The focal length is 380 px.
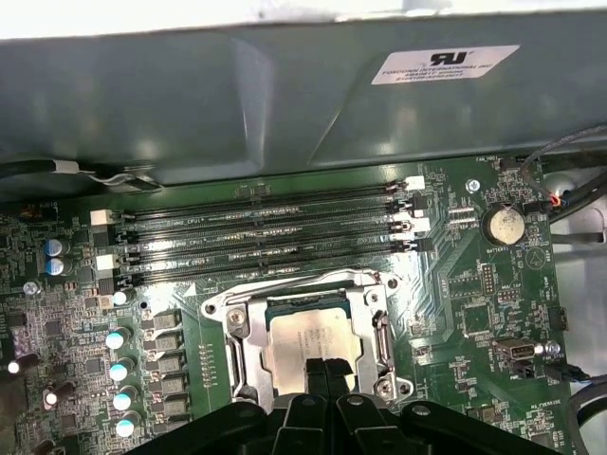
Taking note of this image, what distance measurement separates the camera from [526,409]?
205 millimetres

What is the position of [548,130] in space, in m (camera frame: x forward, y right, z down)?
(0.174, 0.116, -0.047)

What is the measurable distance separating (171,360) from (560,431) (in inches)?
8.41

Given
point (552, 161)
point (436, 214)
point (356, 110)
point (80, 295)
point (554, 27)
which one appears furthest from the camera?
point (552, 161)

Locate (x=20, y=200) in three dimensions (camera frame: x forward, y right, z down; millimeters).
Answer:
(176, -133, -15)

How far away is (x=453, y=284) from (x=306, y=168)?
0.330ft

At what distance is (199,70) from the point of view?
8.3 centimetres

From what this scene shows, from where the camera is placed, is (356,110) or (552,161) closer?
(356,110)

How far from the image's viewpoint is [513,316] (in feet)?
0.675

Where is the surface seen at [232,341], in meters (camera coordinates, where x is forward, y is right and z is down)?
(0.184, -0.033, 0.054)

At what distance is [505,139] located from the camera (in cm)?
18.2

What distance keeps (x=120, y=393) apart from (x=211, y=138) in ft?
0.415

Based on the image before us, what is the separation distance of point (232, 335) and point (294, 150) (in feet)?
0.311

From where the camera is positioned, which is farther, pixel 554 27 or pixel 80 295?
pixel 80 295

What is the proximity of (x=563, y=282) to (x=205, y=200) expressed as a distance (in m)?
0.215

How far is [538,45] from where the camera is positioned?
84 mm

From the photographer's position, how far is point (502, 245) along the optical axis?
20.4cm

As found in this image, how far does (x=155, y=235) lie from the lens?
0.601ft

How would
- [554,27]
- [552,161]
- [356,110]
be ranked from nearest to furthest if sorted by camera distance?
[554,27], [356,110], [552,161]

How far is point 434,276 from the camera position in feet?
0.659

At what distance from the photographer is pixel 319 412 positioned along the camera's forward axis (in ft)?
0.345

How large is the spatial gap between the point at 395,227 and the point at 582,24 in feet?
0.413

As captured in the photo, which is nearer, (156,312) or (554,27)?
(554,27)
